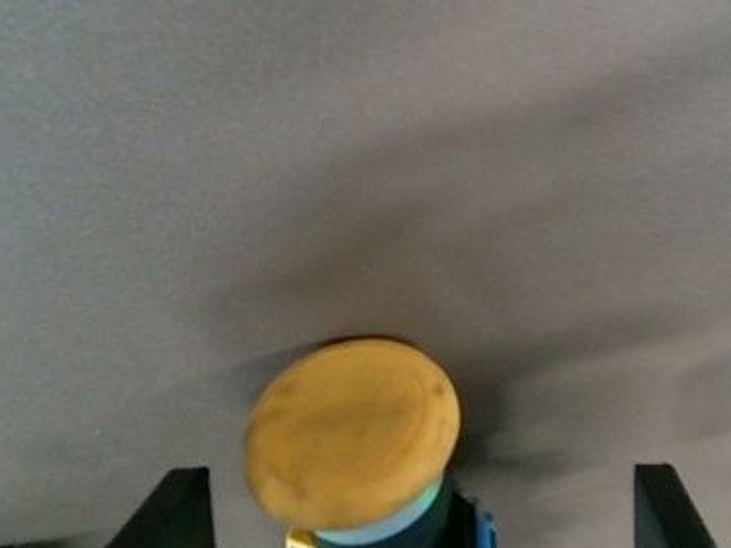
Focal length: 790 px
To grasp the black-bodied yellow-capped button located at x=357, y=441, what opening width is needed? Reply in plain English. The width of the black-bodied yellow-capped button located at x=357, y=441 is 37 millimeters.
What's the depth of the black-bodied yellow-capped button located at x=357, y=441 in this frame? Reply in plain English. The black-bodied yellow-capped button located at x=357, y=441 appears at a camera distance of 133 millimeters.
